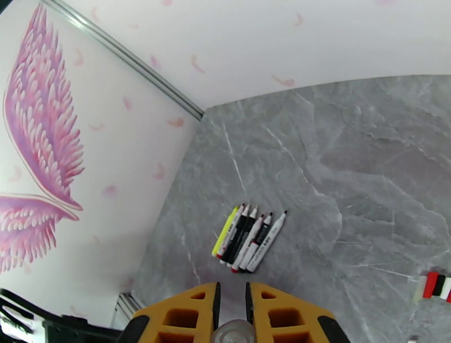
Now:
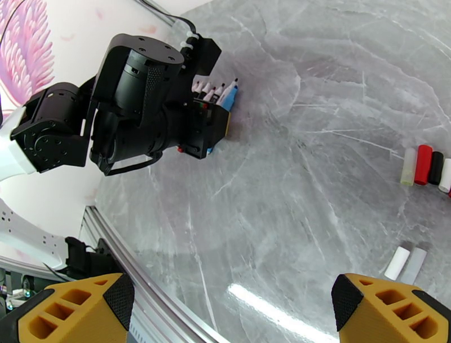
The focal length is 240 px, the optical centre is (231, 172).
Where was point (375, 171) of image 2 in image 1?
[396, 293]
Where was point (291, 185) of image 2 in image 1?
[335, 307]
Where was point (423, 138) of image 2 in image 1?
[433, 263]
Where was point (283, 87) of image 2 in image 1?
[327, 223]
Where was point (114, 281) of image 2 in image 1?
on the gripper
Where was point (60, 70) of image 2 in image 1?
[90, 163]
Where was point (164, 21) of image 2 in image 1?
[191, 114]
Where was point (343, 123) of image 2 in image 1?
[376, 258]
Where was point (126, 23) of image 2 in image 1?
[155, 116]
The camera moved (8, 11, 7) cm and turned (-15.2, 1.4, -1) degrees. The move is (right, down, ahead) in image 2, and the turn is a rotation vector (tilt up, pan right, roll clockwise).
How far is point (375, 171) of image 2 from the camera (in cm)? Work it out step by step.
Match in image 1: (396, 293)
Lens distortion: too large to triangulate
Depth: about 21.9 cm
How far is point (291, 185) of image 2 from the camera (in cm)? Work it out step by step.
Match in image 1: (335, 307)
Lens distortion: too large to triangulate
Depth: about 27.7 cm
